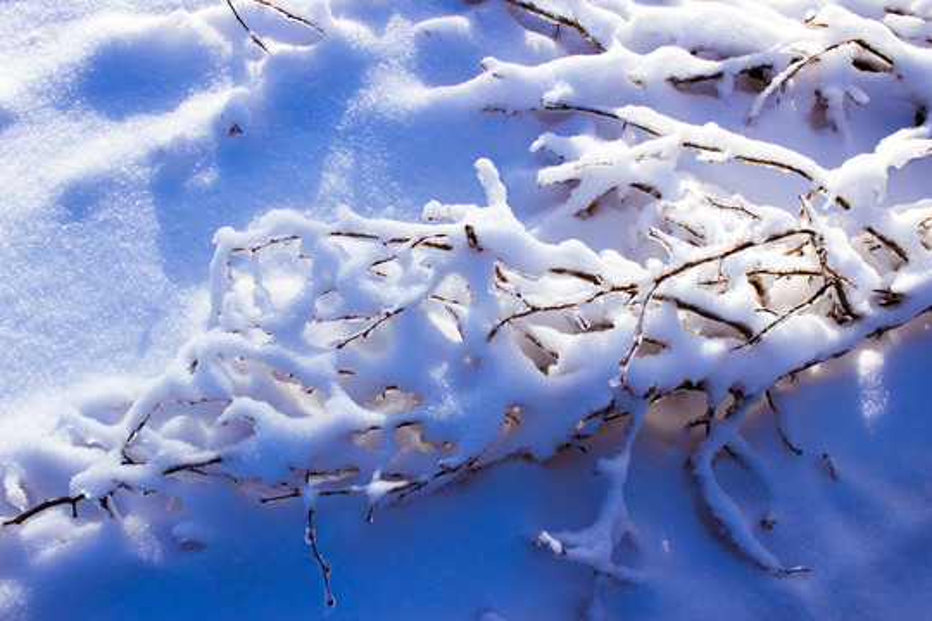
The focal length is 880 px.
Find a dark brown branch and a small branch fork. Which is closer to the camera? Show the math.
Dark brown branch: at (710, 314), depth ~ 86.7 cm
Small branch fork: at (320, 558), depth ~ 77.9 cm
Compare the depths: 77.9 < 86.7
Closer: small branch fork
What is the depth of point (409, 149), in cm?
107.0
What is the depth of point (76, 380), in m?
0.911
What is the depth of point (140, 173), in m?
1.042
